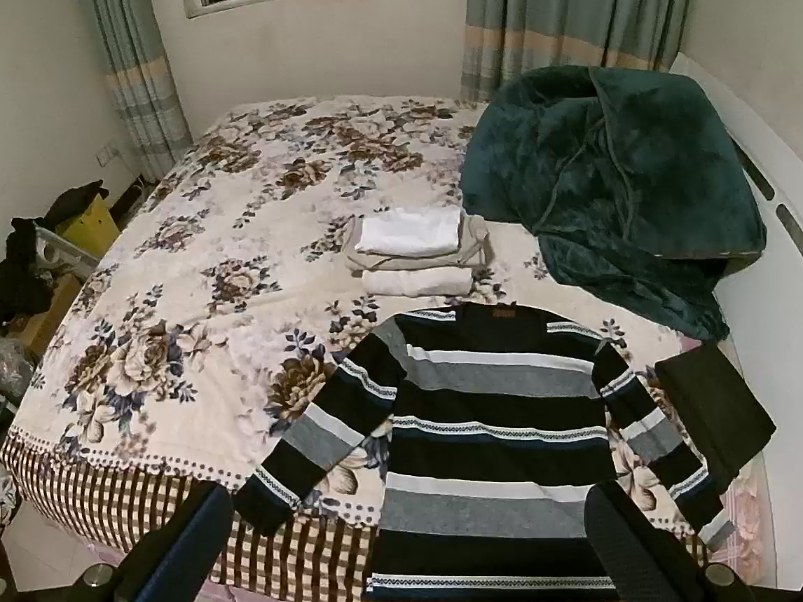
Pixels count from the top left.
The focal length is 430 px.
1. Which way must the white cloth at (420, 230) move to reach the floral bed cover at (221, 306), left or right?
left
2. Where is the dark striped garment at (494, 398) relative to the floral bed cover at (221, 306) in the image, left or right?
right
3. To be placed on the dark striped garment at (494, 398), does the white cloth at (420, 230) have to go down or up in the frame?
down
